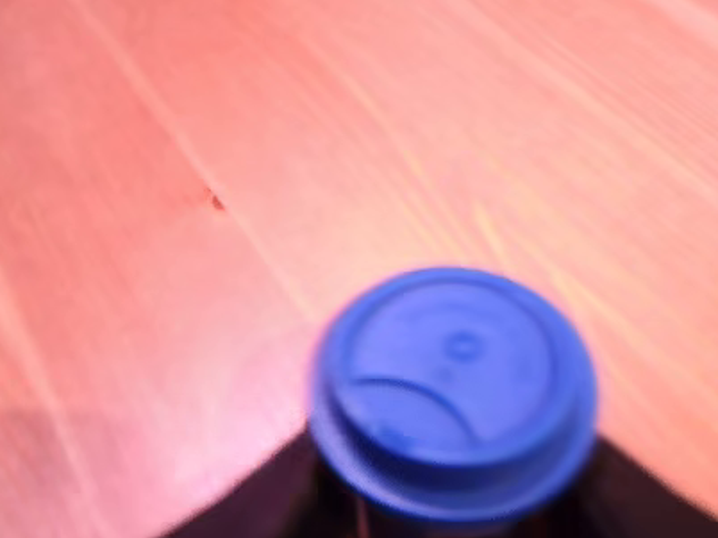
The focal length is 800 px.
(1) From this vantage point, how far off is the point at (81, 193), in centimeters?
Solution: 17.8 cm
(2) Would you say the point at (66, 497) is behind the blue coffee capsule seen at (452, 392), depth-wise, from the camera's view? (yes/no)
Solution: yes
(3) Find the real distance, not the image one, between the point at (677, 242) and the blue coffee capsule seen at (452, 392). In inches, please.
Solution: 3.7 in
